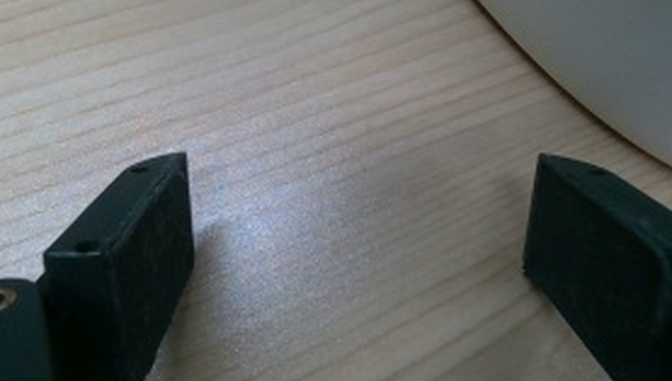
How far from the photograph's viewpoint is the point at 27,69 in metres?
0.124

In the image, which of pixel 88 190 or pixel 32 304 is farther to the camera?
pixel 88 190

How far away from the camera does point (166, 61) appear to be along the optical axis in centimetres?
12.7

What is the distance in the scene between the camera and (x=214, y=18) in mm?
134

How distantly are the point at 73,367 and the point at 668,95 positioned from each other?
4.43 inches

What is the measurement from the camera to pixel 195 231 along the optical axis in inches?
4.24

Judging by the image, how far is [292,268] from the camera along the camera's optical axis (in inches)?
4.16

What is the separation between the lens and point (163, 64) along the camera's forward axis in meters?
0.126

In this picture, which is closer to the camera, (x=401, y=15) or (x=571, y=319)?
(x=571, y=319)

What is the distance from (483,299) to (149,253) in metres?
0.064

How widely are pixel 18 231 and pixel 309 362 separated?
0.213ft

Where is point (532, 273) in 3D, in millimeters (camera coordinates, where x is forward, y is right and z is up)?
(105, 38, -16)

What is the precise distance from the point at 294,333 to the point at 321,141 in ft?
0.139

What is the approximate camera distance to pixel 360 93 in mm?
125

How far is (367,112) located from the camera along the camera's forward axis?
0.404ft

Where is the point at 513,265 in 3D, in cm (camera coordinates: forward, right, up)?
(10.8, 3.5, -1.5)

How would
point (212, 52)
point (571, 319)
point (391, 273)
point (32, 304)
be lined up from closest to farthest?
point (32, 304), point (571, 319), point (391, 273), point (212, 52)

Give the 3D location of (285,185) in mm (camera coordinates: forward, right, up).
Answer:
(113, -11, 1)

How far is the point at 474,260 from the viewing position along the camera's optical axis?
0.355 feet

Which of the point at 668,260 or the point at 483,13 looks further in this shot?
the point at 483,13

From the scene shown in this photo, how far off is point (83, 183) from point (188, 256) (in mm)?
36

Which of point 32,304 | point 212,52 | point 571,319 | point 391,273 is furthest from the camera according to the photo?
point 212,52

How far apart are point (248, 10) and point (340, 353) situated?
0.291 ft
